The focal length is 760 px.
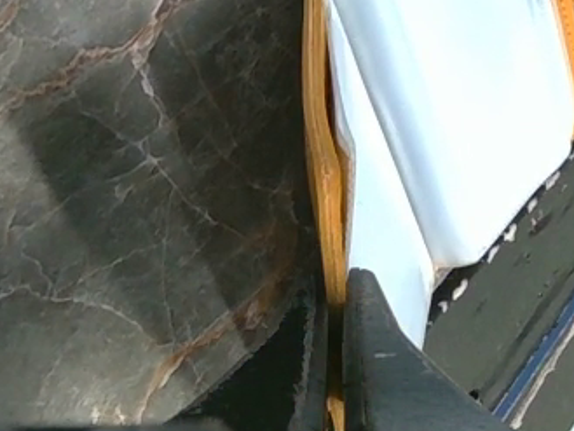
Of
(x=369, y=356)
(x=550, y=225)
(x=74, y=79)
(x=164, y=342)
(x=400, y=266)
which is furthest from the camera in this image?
(x=550, y=225)

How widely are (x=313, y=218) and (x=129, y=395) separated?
6.0 centimetres

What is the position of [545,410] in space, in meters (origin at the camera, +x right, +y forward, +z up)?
(0.103, 0.295, -0.078)

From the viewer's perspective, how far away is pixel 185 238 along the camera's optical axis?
0.523 ft

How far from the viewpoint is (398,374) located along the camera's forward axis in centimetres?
9.3

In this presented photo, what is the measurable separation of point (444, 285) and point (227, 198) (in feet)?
0.313

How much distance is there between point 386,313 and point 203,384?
66mm

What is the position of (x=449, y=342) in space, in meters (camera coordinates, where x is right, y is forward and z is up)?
(0.052, 0.241, -0.041)

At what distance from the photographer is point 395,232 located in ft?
0.638

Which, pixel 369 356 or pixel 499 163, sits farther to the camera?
pixel 499 163

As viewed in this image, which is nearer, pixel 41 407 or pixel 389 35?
pixel 41 407

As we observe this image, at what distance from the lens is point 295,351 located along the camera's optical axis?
3.97 inches

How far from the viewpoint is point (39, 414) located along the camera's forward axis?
14.3 centimetres

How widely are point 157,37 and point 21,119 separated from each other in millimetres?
31

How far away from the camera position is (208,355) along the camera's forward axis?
6.66 inches

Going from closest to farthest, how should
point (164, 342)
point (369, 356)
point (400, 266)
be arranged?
point (369, 356) < point (164, 342) < point (400, 266)

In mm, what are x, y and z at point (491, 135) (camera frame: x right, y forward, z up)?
(57, 206, 22)

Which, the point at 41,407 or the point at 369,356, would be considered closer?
the point at 369,356

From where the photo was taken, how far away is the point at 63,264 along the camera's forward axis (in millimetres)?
141

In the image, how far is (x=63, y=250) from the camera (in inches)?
5.54

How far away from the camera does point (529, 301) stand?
0.277m

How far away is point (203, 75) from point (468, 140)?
7.9 cm

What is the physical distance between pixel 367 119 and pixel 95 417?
0.089m
